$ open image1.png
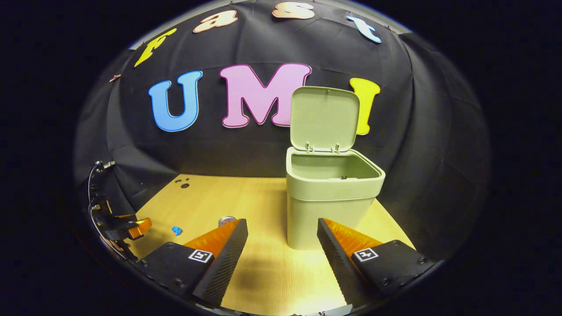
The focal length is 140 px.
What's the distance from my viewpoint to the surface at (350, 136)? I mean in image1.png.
14.4 inches

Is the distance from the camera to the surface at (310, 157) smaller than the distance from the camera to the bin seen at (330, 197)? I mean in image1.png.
no

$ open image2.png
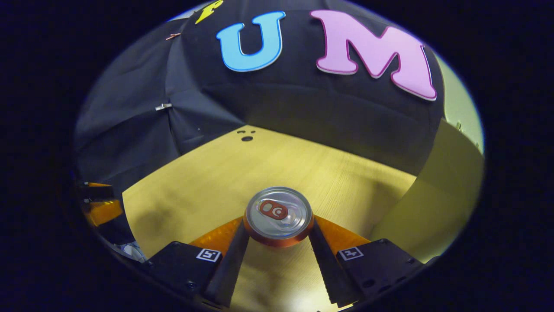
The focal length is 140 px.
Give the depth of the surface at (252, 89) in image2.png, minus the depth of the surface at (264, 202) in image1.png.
-3.4 inches

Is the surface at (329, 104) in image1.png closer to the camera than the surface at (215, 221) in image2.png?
no

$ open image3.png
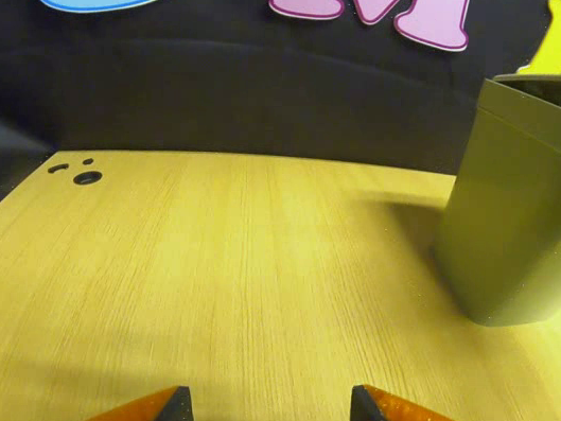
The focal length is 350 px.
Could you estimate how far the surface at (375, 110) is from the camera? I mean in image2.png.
12.2 inches

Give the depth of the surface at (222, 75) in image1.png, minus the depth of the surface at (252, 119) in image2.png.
-9.2 inches

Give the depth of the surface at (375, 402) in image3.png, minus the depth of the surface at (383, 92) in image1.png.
-13.1 inches

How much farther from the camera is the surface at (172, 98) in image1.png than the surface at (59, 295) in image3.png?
4.9 inches

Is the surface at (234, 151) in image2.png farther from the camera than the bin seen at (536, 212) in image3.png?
yes

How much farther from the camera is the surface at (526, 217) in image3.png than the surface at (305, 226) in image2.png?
6.7 inches

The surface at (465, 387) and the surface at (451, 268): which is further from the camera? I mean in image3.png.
the surface at (451, 268)

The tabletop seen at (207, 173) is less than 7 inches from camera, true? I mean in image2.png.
no

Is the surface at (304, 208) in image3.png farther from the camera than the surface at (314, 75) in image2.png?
yes

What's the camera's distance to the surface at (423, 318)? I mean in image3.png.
13.5 inches

